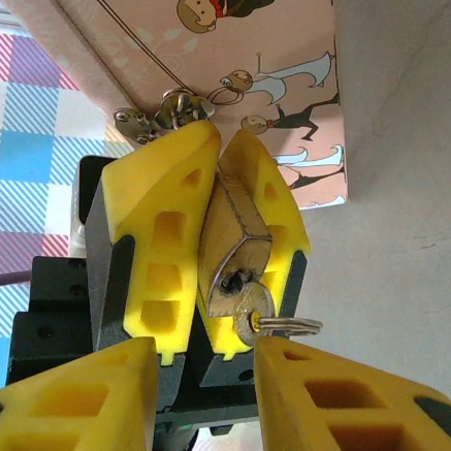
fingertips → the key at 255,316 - 1.8 cm.
